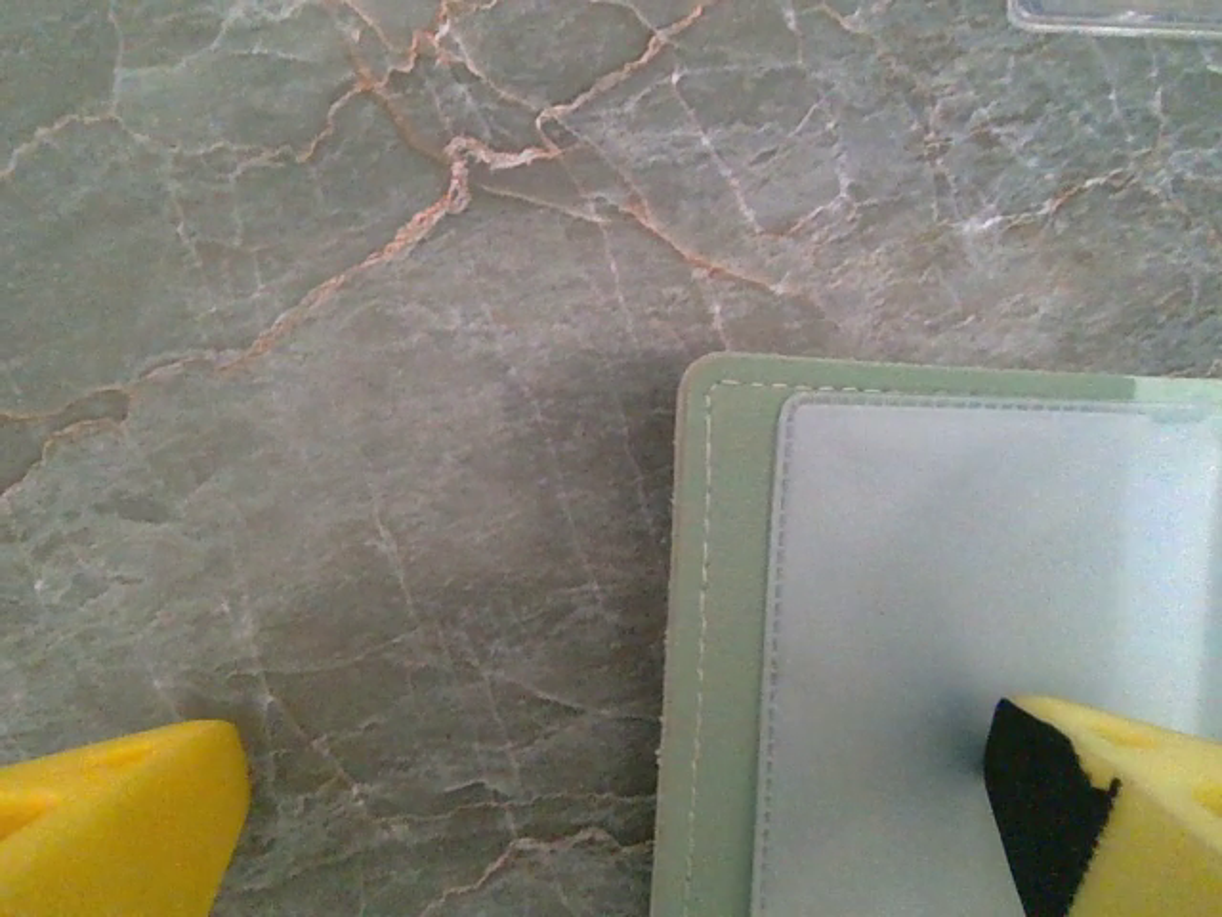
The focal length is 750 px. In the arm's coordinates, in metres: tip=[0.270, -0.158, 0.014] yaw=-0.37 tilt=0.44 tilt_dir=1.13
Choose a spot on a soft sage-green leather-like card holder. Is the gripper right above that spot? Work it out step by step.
Soft sage-green leather-like card holder: at (739, 793)
Spot straight below the gripper: (610, 722)
Error right in the picture ≈ 0.017 m
Error up in the picture ≈ -0.010 m
Picture right, in the arm's axes = (cos(yaw), sin(yaw)) = (cos(-0.37), sin(-0.37)) = (0.932, -0.362)
Picture up, in the arm's axes = (-sin(yaw), cos(yaw)) = (0.362, 0.932)
Move = error right * picture right + error up * picture up = 0.017 * (0.932, -0.362) + (-0.010) * (0.362, 0.932) = (0.012, -0.015) m
Goal = tip + move = (0.270, -0.158) + (0.012, -0.015) = (0.282, -0.173) m
Distance to move = sqrt(0.012^2 + (-0.015)^2) = 0.019 m
Lined up (within 0.02 m)? 0.019 < 0.02, so yes
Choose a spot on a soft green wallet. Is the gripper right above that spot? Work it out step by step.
Soft green wallet: at (736, 396)
Spot straight below the gripper: (610, 722)
Error right in the picture ≈ 0.016 m
Error up in the picture ≈ 0.043 m
Picture right, in the arm's axes = (cos(yaw), sin(yaw)) = (cos(-0.37), sin(-0.37)) = (0.932, -0.362)
Picture up, in the arm's axes = (-sin(yaw), cos(yaw)) = (0.362, 0.932)
Move = error right * picture right + error up * picture up = 0.016 * (0.932, -0.362) + 0.043 * (0.362, 0.932) = (0.030, 0.034) m
Goal = tip + move = (0.270, -0.158) + (0.030, 0.034) = (0.300, -0.124) m
Distance to move = sqrt(0.030^2 + 0.034^2) = 0.045 m
Lined up (within 0.02 m)? 0.045 >= 0.02, so no
